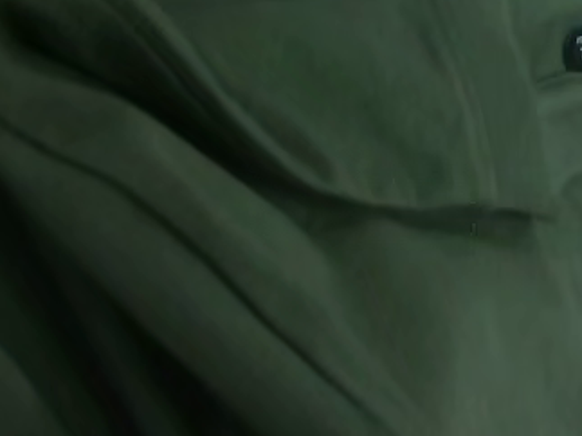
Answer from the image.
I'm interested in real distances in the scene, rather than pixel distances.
Between the spot at pixel 319,33 and the spot at pixel 197,393, what's the distance? -> 97 mm
Does the spot at pixel 319,33 lie farther from the camera than the spot at pixel 56,249? (Y/N) -> Y
Depth of the spot at pixel 485,58 from the viewer? -> 291 mm
Quick one: depth of the spot at pixel 321,220? -> 240 mm
Which sits further from the lens, the spot at pixel 197,393 or the spot at pixel 312,35? -> The spot at pixel 312,35
what is distance of the spot at pixel 352,9 to the camera -> 279 mm
